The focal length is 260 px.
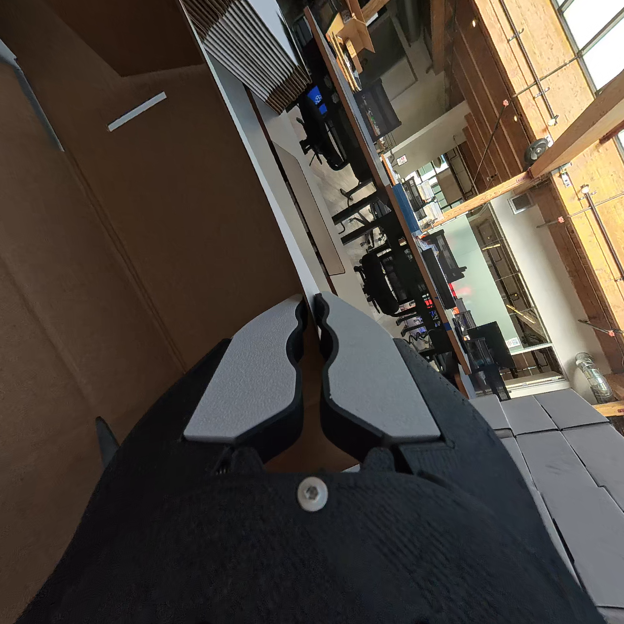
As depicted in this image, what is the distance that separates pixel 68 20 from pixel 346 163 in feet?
8.047

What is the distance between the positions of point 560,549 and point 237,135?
40.2cm

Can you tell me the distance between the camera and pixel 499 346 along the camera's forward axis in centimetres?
387.7

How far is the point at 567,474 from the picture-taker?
0.962 ft

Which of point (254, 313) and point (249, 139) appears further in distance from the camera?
point (249, 139)

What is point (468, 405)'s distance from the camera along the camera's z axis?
0.071 metres

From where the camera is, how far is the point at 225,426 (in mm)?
66

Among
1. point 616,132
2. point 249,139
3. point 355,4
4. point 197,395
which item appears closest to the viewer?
point 197,395

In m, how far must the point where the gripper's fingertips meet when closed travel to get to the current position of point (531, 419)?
0.455

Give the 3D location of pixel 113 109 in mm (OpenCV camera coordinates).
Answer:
(-112, -115, 148)

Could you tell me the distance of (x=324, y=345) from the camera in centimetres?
10.5

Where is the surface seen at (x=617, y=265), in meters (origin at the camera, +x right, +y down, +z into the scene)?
(5.521, -0.850, 4.739)

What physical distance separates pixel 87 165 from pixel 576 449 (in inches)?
21.67

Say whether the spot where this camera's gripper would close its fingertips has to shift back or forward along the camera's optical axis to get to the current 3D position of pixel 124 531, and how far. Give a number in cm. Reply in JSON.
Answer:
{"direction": "back", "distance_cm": 9.7}

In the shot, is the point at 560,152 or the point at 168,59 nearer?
the point at 168,59

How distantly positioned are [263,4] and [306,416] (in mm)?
576

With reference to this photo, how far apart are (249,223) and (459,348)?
1659 mm

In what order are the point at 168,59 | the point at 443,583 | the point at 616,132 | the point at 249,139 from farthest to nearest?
1. the point at 616,132
2. the point at 249,139
3. the point at 168,59
4. the point at 443,583

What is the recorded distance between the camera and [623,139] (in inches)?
175.90

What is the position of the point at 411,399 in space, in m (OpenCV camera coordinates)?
(0.028, 0.025, 0.073)

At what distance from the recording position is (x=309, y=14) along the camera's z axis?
159.9 centimetres

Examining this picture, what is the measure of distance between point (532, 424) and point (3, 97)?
0.621 meters

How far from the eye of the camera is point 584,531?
0.765 feet

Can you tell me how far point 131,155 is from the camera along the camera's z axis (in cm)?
15.2

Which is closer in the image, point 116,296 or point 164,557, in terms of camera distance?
point 164,557

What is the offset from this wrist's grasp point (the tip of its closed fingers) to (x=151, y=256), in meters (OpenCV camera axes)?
(-0.098, -0.026, 0.016)

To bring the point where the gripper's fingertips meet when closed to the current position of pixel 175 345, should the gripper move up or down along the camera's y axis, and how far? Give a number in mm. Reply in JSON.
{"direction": "down", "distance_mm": 29}
